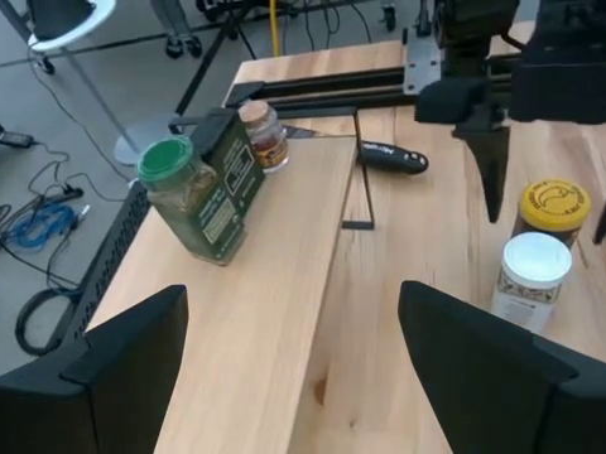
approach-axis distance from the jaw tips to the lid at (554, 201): 23 cm.
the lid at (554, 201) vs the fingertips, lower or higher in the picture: Higher.
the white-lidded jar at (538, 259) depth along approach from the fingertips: 19 cm.
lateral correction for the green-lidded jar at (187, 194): Left.
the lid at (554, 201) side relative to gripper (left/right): Right.
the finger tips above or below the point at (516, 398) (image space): Above.
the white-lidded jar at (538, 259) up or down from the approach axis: Down.
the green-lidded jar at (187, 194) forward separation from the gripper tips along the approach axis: 18 cm.
